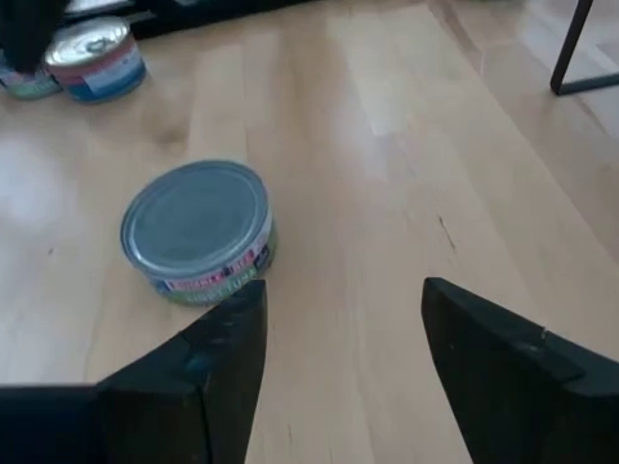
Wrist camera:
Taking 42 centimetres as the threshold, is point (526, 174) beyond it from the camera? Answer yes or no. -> No
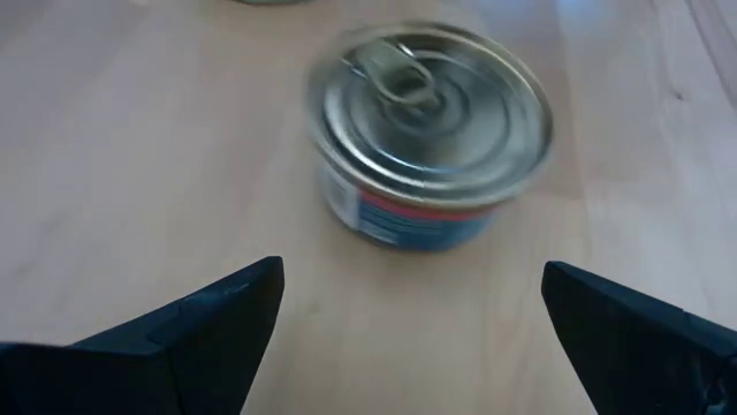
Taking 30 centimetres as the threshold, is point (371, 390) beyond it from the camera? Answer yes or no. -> No
